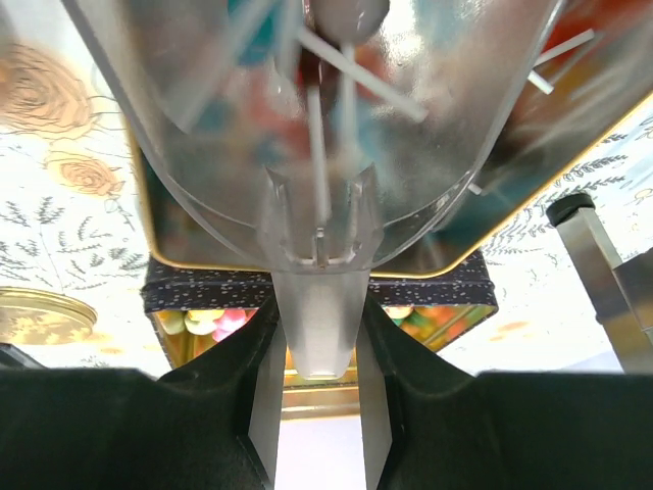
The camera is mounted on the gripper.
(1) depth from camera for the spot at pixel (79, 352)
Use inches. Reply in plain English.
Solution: From the viewpoint of this photo, the spot at pixel (79, 352) is 14.6 inches away.
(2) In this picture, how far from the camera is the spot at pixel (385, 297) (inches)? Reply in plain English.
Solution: In this image, the depth of the spot at pixel (385, 297) is roughly 7.1 inches.
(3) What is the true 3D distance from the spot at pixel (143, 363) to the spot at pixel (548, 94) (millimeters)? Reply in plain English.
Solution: distance from the spot at pixel (143, 363) to the spot at pixel (548, 94) is roughly 428 millimeters
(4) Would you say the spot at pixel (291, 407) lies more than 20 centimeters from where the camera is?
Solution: Yes
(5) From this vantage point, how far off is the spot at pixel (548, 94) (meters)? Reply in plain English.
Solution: The range from the camera to the spot at pixel (548, 94) is 0.123 meters.
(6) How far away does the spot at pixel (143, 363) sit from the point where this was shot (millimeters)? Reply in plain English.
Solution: Measured from the camera, the spot at pixel (143, 363) is 418 millimeters away.
